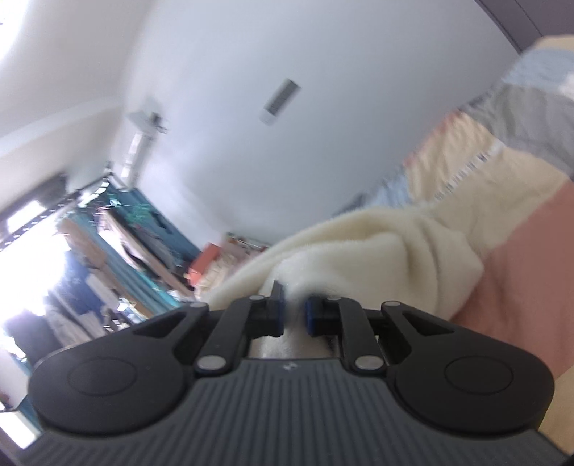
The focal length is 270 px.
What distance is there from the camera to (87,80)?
1459 millimetres

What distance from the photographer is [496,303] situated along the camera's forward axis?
201mm

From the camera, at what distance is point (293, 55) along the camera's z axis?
139.2 cm

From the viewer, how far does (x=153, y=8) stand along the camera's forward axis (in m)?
1.378

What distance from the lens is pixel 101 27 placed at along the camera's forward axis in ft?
3.763

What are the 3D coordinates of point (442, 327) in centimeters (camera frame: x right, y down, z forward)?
(4.8, 3.0, 6.9)

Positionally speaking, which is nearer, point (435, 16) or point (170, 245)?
point (435, 16)

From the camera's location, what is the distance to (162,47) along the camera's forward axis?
1.573 metres

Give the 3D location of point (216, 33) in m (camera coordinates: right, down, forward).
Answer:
(-0.486, -1.352, 1.424)

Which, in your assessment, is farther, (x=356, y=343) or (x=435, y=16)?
(x=435, y=16)

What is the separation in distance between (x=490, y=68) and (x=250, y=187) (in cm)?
189.0

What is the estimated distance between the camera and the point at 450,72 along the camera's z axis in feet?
3.701

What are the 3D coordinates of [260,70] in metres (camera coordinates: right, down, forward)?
(-0.173, -1.041, 1.508)

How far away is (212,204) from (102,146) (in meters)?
1.324

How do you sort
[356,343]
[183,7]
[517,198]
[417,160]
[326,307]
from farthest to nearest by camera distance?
[183,7], [417,160], [517,198], [326,307], [356,343]

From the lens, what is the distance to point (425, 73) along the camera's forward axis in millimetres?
1194

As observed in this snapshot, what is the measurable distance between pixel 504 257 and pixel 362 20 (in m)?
1.549

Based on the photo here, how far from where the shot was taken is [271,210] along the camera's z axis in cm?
208.1

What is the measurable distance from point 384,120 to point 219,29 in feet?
4.149

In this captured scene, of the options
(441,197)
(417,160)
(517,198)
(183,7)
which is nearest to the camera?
(517,198)

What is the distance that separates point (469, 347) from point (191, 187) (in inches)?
93.44

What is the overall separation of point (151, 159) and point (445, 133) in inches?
93.91

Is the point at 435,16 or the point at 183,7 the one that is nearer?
the point at 435,16
